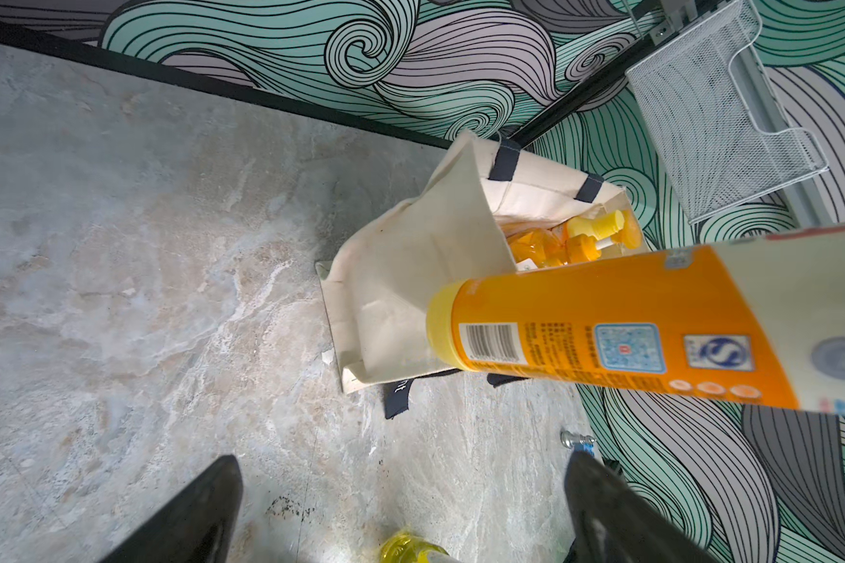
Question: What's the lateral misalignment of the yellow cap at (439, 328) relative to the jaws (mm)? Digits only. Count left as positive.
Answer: -20

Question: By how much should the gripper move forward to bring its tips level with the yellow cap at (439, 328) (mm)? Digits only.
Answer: 85

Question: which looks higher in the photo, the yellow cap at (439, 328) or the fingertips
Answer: the yellow cap at (439, 328)

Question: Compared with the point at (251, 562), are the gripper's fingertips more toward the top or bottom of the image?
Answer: top

